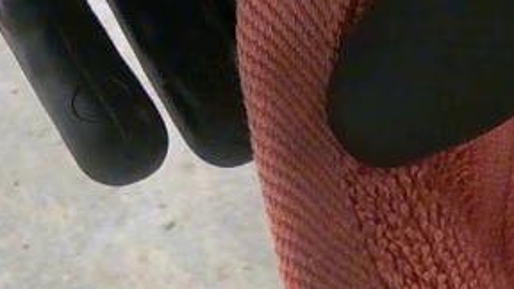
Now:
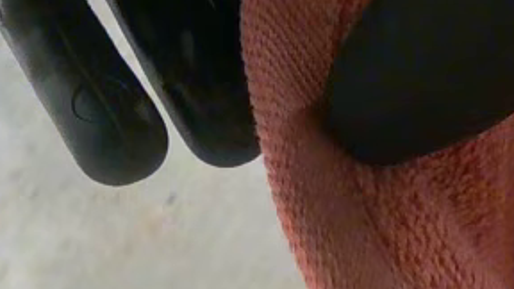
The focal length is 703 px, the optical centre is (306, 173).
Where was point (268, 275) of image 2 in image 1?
[45, 284]
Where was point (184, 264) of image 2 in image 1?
out of view
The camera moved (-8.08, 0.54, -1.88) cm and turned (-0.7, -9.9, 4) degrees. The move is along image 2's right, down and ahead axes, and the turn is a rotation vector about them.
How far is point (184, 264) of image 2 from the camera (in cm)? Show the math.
In image 1: out of view, so can't triangulate
Estimated depth ~ 69.8 cm
